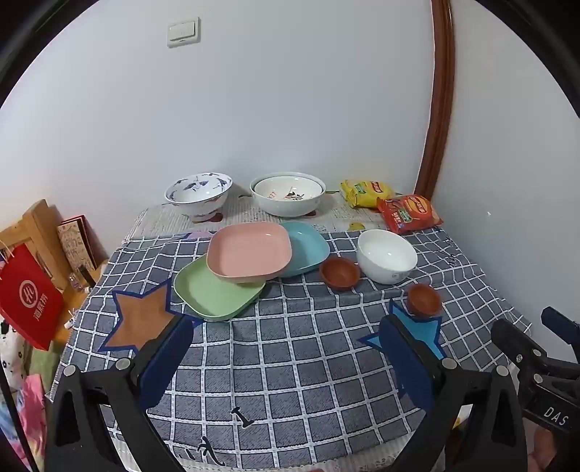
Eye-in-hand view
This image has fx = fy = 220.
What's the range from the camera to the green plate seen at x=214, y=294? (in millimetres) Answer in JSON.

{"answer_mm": 365}

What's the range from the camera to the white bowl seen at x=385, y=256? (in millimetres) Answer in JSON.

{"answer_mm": 425}

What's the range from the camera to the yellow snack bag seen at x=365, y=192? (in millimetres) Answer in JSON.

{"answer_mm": 597}

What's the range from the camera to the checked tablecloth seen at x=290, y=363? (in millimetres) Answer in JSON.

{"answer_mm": 279}

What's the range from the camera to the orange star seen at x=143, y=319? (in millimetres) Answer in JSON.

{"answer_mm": 299}

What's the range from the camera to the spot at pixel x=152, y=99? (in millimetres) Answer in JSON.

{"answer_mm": 426}

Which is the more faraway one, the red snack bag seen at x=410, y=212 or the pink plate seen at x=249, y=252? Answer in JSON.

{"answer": "red snack bag"}

